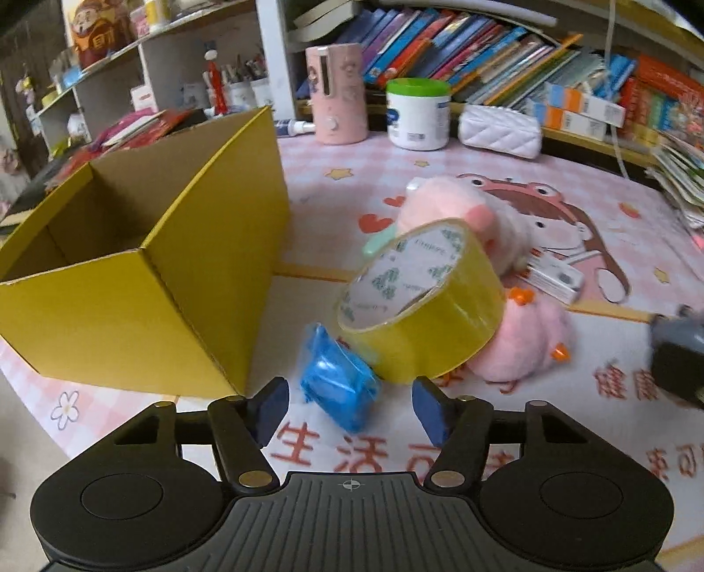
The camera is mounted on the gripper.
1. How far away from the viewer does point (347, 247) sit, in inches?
11.5
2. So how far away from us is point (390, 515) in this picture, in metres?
0.050
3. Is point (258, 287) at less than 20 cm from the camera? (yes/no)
no
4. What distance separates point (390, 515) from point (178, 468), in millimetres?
46
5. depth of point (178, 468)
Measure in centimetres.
5.8
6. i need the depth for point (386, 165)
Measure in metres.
0.413
